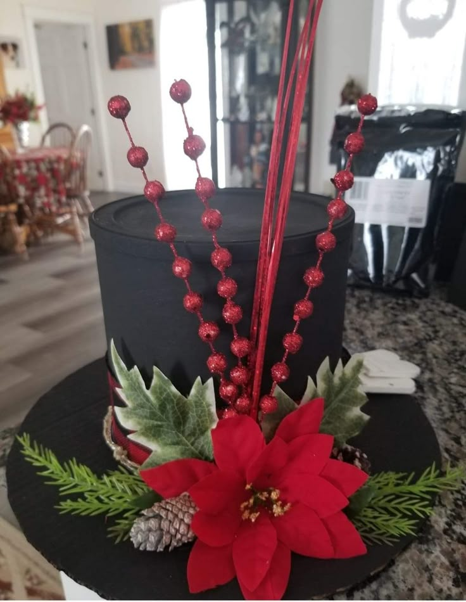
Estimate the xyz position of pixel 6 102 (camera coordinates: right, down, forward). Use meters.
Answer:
(-1.65, -1.44, 3.59)

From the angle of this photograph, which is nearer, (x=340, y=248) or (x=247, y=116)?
(x=340, y=248)

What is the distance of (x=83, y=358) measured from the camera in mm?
2137

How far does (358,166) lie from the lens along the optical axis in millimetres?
931

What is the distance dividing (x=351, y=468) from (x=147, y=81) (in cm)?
538

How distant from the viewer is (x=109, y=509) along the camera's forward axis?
1.57 feet

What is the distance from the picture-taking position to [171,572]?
42cm

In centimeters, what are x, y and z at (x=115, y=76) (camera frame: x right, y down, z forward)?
(-129, -246, 542)

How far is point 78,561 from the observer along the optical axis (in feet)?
1.42

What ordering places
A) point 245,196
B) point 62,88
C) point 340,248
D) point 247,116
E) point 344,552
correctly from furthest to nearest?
point 62,88 > point 247,116 > point 245,196 > point 340,248 > point 344,552

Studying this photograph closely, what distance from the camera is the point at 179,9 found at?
4.71 metres

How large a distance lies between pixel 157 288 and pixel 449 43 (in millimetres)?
835

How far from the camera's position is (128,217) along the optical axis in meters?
0.56

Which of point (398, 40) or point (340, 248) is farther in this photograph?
point (398, 40)

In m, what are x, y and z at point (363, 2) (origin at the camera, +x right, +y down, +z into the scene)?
(0.81, -1.85, 3.07)

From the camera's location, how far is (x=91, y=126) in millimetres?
5750

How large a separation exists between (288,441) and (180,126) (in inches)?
200

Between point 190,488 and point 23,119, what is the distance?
390cm

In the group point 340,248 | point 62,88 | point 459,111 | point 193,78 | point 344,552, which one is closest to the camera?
point 344,552

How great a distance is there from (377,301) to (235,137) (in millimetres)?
2813

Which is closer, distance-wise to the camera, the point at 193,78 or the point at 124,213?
the point at 124,213

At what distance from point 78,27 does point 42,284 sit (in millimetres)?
3856

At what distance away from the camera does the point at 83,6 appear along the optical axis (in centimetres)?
524
